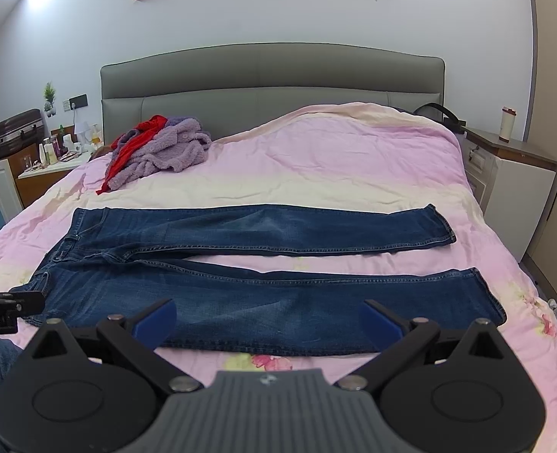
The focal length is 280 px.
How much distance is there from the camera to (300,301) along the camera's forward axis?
484mm

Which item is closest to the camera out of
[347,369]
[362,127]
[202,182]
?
[347,369]

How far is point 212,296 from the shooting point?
488 mm

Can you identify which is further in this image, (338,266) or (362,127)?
(362,127)

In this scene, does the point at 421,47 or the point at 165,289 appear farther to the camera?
the point at 421,47

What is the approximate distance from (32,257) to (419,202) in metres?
1.09

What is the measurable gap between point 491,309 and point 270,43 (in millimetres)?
1360

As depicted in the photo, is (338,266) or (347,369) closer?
(347,369)

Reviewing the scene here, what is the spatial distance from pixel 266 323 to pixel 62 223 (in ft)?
2.32

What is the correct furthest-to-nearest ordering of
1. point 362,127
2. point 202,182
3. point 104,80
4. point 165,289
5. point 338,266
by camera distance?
1. point 104,80
2. point 362,127
3. point 202,182
4. point 338,266
5. point 165,289

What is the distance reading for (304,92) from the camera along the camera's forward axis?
1203mm

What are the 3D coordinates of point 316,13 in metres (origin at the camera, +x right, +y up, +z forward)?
(0.199, 1.058, 1.126)

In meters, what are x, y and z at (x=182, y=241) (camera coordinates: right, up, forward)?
(-0.211, -0.032, 0.612)

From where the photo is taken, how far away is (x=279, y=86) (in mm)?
1222

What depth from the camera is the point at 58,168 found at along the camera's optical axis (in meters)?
1.23

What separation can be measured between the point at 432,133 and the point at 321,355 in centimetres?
99.5

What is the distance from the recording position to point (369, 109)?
1077 mm

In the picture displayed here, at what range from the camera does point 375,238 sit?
631mm

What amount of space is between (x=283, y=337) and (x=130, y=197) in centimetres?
66.0

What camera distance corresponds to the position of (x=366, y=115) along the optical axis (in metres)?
1.08

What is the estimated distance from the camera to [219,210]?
0.72 meters

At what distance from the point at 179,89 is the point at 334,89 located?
0.75 meters

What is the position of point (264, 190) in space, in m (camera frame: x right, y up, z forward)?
(-0.041, 0.104, 0.825)
